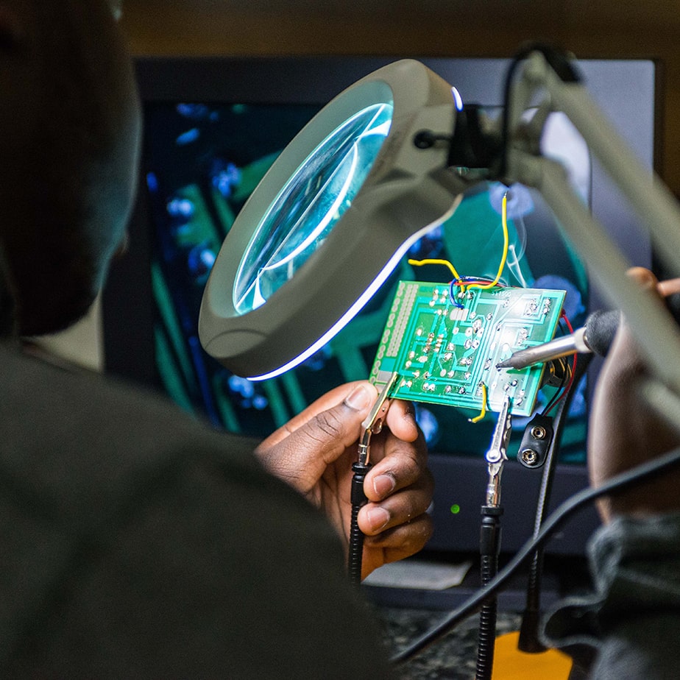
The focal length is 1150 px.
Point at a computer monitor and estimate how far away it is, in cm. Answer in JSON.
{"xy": [226, 167], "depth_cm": 92.1}
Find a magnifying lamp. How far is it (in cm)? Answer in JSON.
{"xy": [331, 221], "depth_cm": 53.8}
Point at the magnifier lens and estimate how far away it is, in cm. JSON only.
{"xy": [310, 205], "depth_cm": 56.9}
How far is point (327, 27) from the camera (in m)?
0.961
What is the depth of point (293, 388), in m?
0.909
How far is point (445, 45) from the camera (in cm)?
95.0
